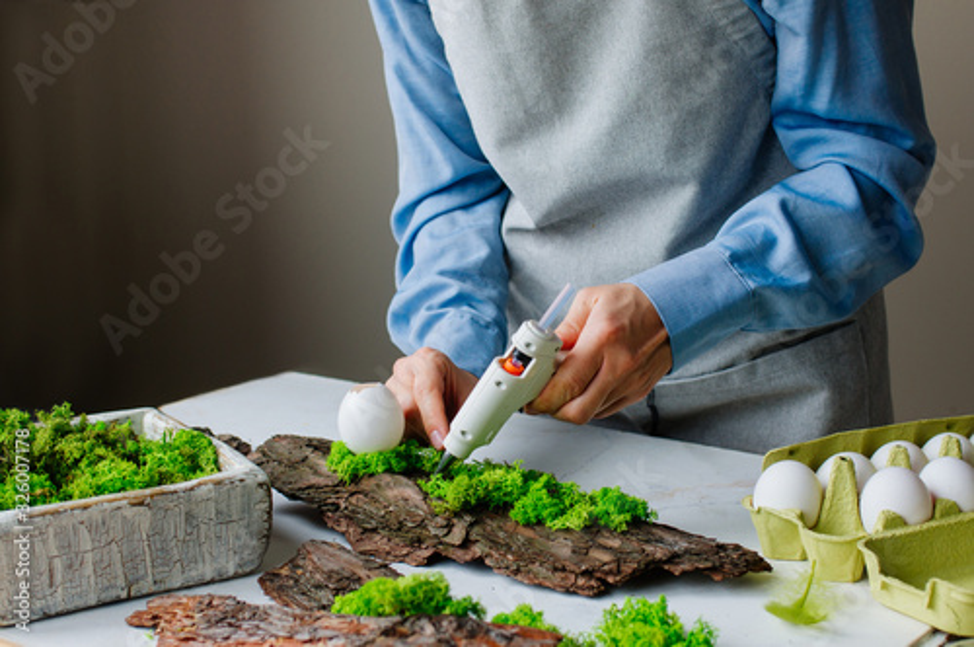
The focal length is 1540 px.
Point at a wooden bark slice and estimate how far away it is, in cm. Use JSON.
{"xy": [487, 534], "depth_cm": 99.7}
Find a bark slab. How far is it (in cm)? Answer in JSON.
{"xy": [320, 575], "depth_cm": 96.4}
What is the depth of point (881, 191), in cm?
116.8
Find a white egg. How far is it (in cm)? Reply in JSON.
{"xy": [371, 419], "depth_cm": 108.2}
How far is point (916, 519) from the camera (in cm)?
95.8
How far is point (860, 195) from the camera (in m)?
1.15
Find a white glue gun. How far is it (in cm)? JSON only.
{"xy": [507, 384], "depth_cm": 105.7}
